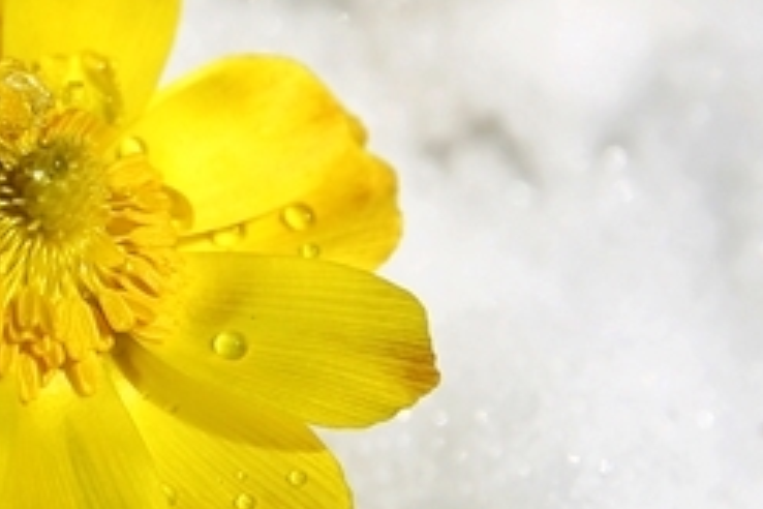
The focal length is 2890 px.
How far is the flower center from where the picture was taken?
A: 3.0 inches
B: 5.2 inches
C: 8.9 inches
B

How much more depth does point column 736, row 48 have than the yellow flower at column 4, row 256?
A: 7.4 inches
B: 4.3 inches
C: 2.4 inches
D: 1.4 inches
D

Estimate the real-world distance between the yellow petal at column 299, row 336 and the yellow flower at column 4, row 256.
0.6 inches.

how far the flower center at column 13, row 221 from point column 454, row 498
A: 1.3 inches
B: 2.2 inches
A

